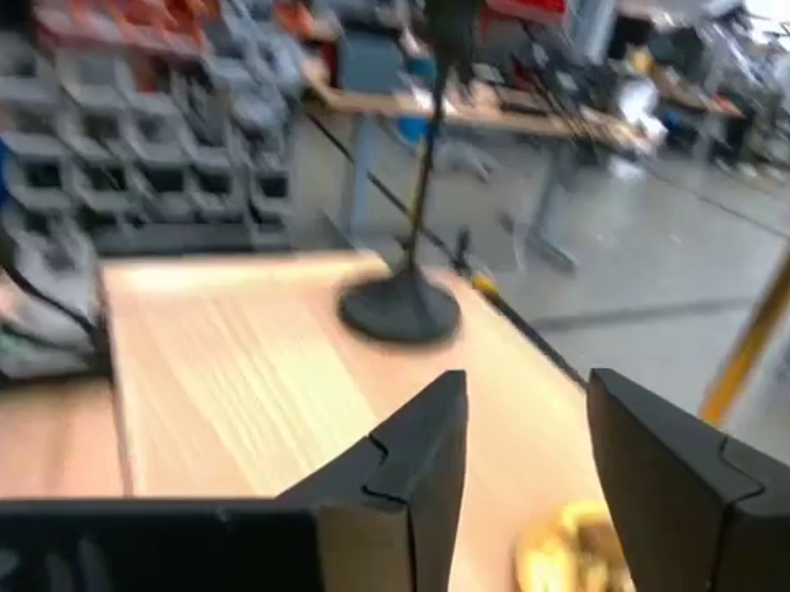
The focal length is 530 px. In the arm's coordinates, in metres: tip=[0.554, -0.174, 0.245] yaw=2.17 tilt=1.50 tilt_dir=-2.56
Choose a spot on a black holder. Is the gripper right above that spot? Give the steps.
Black holder: pixel (402, 296)
Spot straight below the gripper: below the picture
Error right in the picture ≈ -0.037 m
Error up in the picture ≈ 0.166 m
Picture right, in the arm's axes = (cos(yaw), sin(yaw)) = (cos(2.17), sin(2.17)) = (-0.564, 0.826)
Picture up, in the arm's axes = (-sin(yaw), cos(yaw)) = (-0.826, -0.564)
Move = error right × picture right + error up × picture up = -0.037 × (-0.564, 0.826) + 0.166 × (-0.826, -0.564) = (-0.116, -0.124) m
New position = tip + move = (0.554, -0.174) + (-0.116, -0.124) = (0.438, -0.298) m
Distance to move = √((-0.116)² + (-0.124)²) = 0.170 m
Lined up (within 0.02 m)? 0.170 ≥ 0.02, so no
